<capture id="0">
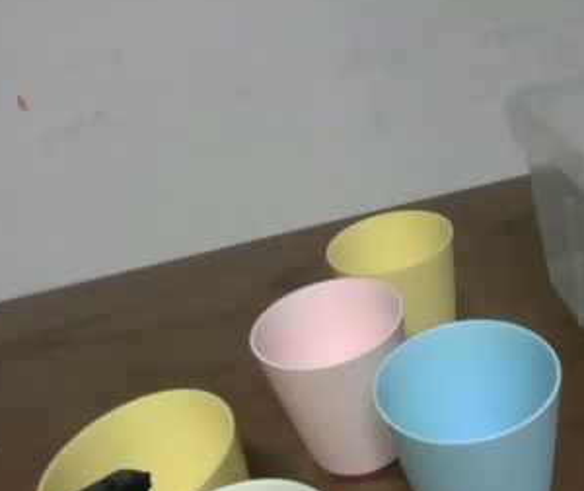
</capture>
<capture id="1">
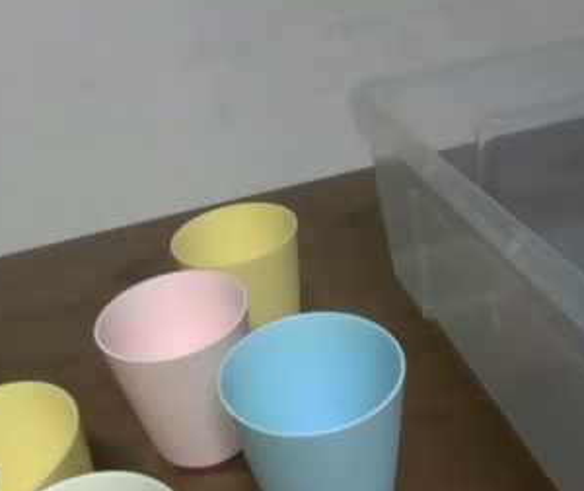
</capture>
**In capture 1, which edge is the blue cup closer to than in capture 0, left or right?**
Left

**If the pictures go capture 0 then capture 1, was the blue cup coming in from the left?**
No

